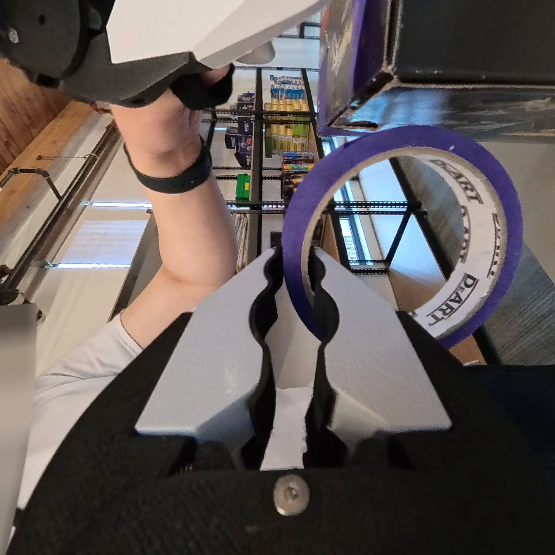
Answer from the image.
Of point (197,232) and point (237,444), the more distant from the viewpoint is point (197,232).
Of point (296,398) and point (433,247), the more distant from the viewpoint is point (433,247).
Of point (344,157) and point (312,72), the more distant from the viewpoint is point (312,72).
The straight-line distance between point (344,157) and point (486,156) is 5.3 cm.
